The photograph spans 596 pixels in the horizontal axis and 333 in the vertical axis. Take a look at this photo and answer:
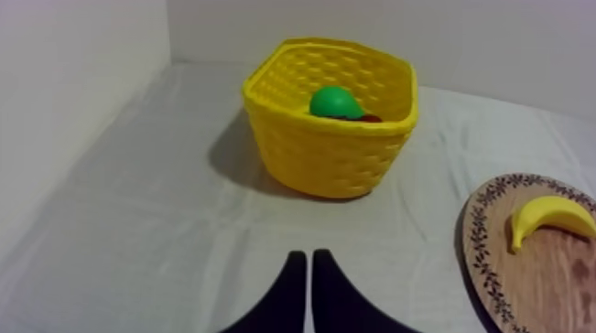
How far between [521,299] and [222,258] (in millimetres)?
294

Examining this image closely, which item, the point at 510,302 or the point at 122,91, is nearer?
the point at 510,302

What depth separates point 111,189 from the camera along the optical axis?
0.385m

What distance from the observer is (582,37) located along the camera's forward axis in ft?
1.693

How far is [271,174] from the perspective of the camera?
0.418 metres

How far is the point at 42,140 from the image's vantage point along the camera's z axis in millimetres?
350

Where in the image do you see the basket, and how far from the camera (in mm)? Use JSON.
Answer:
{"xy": [332, 146], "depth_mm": 329}

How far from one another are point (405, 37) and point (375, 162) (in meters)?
0.360

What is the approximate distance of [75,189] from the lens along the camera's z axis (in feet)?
1.246

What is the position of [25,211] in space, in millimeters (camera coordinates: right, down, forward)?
(-323, 52, 324)

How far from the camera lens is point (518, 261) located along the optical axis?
1.028 ft

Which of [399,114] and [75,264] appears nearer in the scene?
[75,264]

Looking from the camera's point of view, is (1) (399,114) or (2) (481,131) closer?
(1) (399,114)

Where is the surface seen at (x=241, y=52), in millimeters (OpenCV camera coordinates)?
(-109, -220, 654)

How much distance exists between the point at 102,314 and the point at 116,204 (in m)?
0.143

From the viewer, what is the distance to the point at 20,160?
314 mm

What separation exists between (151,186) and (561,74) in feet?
2.539

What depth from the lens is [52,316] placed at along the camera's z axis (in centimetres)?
24.5
